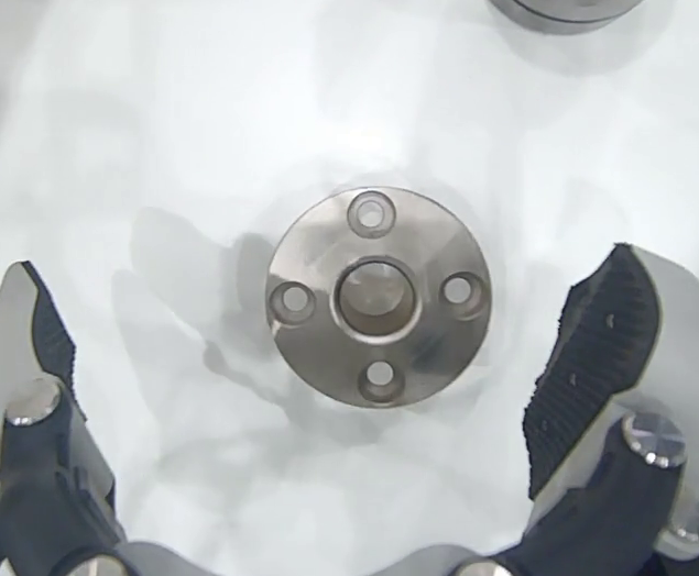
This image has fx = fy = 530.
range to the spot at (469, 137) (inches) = 6
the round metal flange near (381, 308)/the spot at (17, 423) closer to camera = spot at (17, 423)
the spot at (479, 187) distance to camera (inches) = 6
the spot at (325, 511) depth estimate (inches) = 7
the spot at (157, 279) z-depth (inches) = 6
